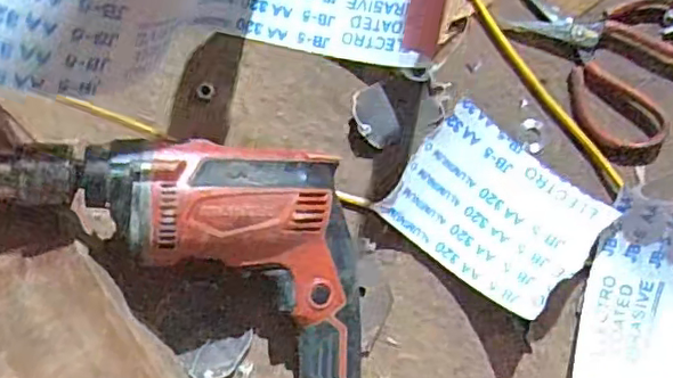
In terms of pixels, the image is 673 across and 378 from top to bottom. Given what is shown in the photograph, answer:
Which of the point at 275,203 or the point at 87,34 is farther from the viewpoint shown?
the point at 275,203

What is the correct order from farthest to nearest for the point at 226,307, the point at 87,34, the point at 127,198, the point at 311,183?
the point at 226,307, the point at 311,183, the point at 127,198, the point at 87,34

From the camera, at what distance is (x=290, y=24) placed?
1.705 ft

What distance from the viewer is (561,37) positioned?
0.51 m

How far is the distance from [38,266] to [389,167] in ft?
0.84

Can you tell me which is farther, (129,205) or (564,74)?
(564,74)

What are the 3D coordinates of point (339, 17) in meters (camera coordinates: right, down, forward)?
(0.002, -0.130, 0.514)

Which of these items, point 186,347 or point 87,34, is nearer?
point 87,34

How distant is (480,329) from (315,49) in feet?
0.81

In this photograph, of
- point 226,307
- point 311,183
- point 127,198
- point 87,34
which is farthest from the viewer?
point 226,307

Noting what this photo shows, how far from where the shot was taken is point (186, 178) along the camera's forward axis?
43.1cm

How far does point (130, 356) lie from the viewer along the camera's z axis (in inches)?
17.79

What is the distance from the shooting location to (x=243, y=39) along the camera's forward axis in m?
0.52

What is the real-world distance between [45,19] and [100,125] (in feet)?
0.55

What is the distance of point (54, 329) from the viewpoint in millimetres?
453

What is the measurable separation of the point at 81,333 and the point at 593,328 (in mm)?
364

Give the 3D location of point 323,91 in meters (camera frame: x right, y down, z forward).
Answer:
(-0.010, -0.075, 0.521)

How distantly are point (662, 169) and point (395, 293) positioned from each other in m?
0.22

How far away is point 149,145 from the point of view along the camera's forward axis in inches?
17.09

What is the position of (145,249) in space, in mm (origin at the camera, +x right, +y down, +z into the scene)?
(-121, 39, 429)

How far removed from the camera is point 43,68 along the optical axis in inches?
14.74

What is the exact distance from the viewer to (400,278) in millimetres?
509

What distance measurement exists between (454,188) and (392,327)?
0.11 meters
